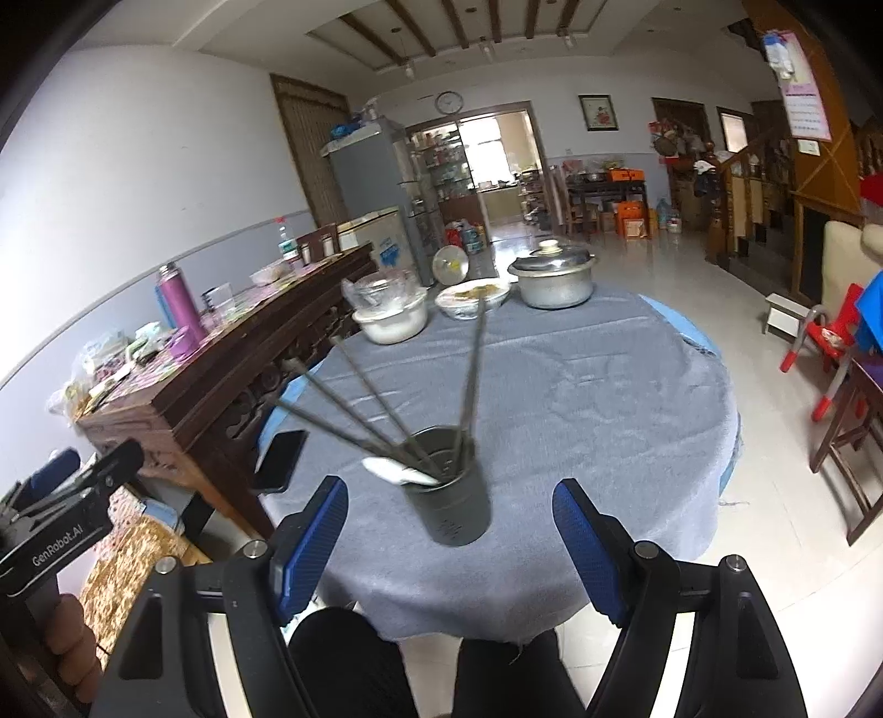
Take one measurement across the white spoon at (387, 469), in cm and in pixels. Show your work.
Physical size ≈ 5.4 cm
Edge pixels: (363, 459), (423, 485)
Apparent size = √((423 − 363)² + (485 − 459)²) = 65 px
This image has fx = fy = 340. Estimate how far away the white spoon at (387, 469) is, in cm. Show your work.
Distance = focal length × physical size / apparent size = 340 × 5.4 / 65 = 28.2 cm
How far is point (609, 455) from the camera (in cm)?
35.8
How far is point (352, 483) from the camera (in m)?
0.431
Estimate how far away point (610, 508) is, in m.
0.303
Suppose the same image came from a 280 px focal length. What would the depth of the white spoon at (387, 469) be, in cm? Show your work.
Distance = focal length × physical size / apparent size = 280 × 5.4 / 65 = 23.3 cm
